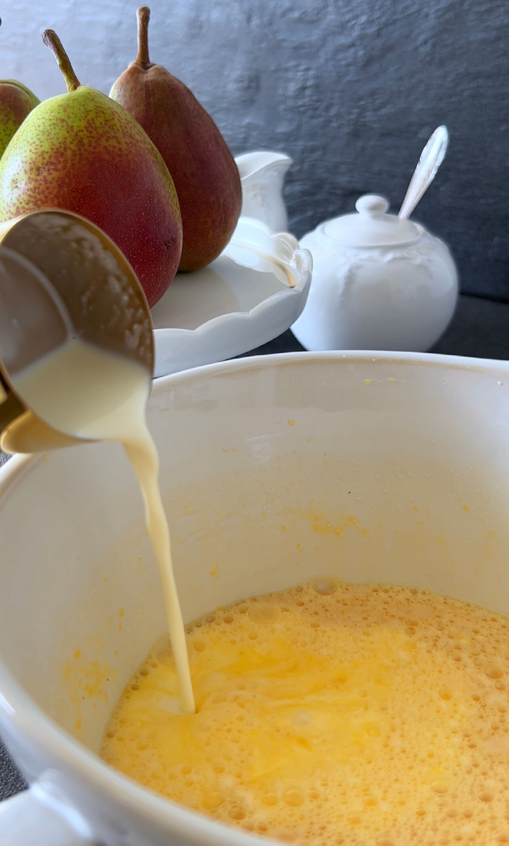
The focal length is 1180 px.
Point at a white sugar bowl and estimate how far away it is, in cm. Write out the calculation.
Pixel: (376, 283)
Endpoints: (310, 292), (456, 272)
Span in the image = sqrt((456 - 310)**2 + (292 - 272)**2) = 147 px
True span ~ 9.4 cm
Depth = focal length * true span / span in the image = 1180 * 9.4 / 147 = 75.5 cm
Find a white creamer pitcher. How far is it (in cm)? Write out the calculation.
Pixel: (264, 187)
Endpoints: (258, 149), (274, 231)
Span in the image = sqrt((274 - 258)**2 + (231 - 149)**2) = 84 px
True span ~ 6.0 cm
Depth = focal length * true span / span in the image = 1180 * 6.0 / 84 = 84.3 cm
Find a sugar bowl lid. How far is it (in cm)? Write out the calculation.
Pixel: (371, 225)
Endpoints: (324, 224), (417, 227)
Span in the image = sqrt((417 - 324)**2 + (227 - 224)**2) = 93 px
True span ~ 6.0 cm
Depth = focal length * true span / span in the image = 1180 * 6.0 / 93 = 76.1 cm
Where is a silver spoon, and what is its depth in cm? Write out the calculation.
Pixel: (425, 170)
Endpoints: (402, 217), (445, 126)
Span in the image = sqrt((445 - 402)**2 + (217 - 126)**2) = 101 px
True span ~ 6.6 cm
Depth = focal length * true span / span in the image = 1180 * 6.6 / 101 = 77.1 cm
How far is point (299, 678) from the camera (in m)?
0.592
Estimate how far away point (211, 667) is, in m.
0.597
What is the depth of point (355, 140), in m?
0.875
